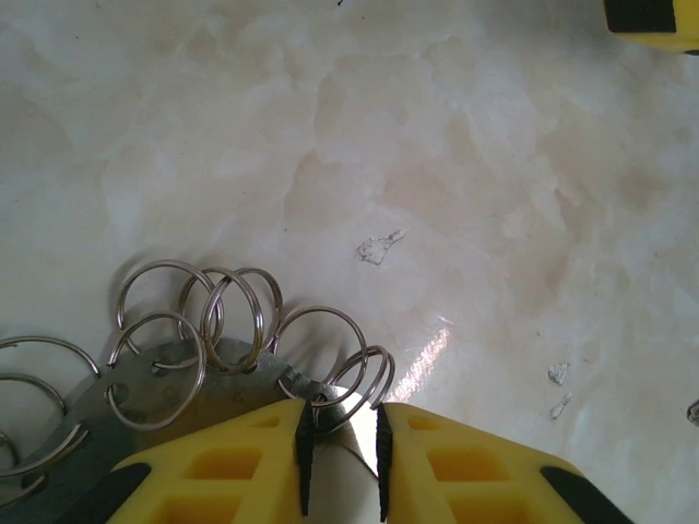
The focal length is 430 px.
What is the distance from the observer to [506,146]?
140 mm

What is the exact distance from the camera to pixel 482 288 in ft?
0.418

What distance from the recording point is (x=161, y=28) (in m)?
0.103

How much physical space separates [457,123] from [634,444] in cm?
12.1

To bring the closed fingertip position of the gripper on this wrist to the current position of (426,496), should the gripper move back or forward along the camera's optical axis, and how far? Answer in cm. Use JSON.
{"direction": "back", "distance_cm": 3.6}

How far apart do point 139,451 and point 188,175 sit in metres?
0.061

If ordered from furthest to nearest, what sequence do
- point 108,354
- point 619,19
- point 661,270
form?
1. point 661,270
2. point 619,19
3. point 108,354

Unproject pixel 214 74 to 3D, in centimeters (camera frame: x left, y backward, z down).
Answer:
(3.2, -10.6, -4.8)

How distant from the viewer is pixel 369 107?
12.2 cm

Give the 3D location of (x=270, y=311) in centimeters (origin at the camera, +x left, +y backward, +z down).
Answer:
(1.7, -10.3, 1.1)

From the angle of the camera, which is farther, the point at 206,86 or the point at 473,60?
the point at 473,60

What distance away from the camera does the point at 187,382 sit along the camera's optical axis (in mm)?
93

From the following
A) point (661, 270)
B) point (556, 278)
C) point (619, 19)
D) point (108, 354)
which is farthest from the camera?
point (661, 270)

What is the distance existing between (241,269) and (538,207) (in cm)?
9.9

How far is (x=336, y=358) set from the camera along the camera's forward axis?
10.7 centimetres

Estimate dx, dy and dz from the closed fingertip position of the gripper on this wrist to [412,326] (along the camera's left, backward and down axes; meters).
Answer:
(-0.018, -0.023, -0.018)

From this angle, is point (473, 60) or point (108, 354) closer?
point (108, 354)

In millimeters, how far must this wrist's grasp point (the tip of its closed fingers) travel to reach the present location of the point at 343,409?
12

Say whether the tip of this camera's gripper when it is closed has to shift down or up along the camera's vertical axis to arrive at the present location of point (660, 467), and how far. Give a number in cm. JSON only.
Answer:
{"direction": "down", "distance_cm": 3.4}

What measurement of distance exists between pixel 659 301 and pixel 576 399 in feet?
0.187

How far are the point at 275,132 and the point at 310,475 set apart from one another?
8.4 centimetres

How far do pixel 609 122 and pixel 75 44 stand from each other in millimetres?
176

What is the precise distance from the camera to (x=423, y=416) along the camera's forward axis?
0.082 metres

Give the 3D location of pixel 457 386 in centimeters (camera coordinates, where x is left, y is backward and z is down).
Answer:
(-3.2, -11.9, 3.4)

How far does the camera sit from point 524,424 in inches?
4.95

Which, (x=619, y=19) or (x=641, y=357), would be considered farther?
(x=641, y=357)

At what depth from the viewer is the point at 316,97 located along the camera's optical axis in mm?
116
